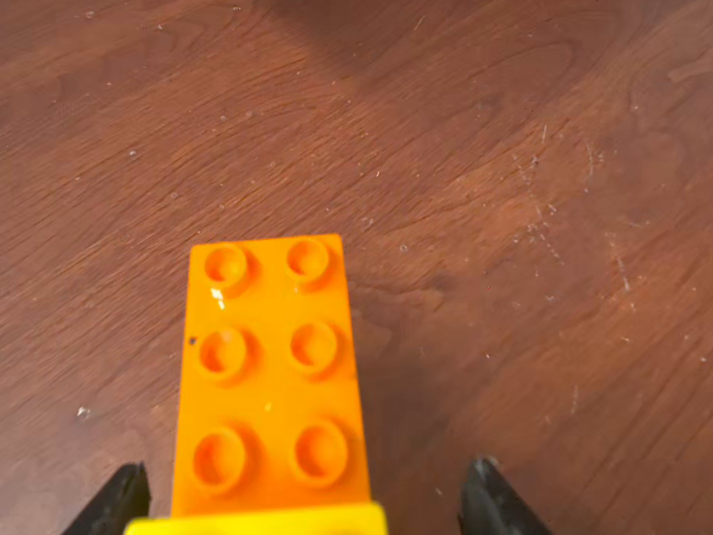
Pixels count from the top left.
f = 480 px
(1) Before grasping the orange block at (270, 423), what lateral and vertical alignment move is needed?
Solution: left: 6 mm and up: 26 mm
